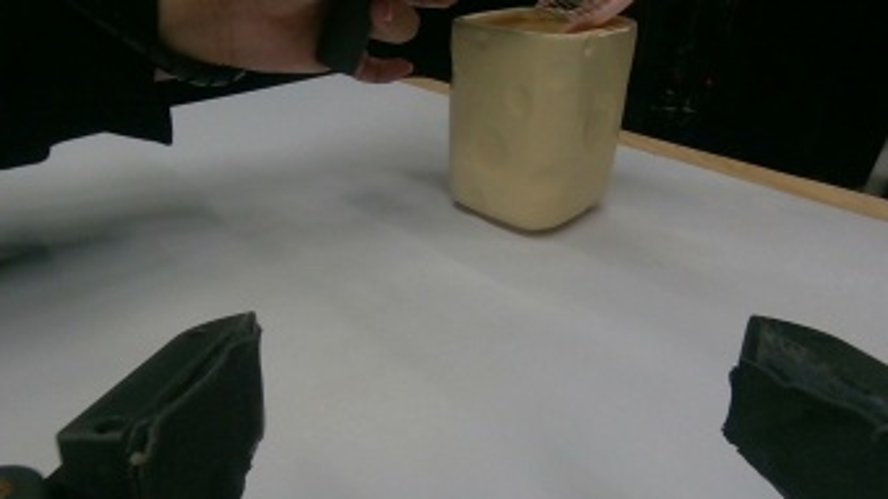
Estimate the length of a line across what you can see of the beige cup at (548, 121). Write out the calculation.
Actual span ≈ 9.9 cm
Opposite edges: (451, 110), (619, 130)
Apparent span = √((619 - 451)² + (130 - 110)²) = 169 px
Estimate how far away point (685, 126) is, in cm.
178.3
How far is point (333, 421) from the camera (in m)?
0.217
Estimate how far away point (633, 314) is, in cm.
27.4
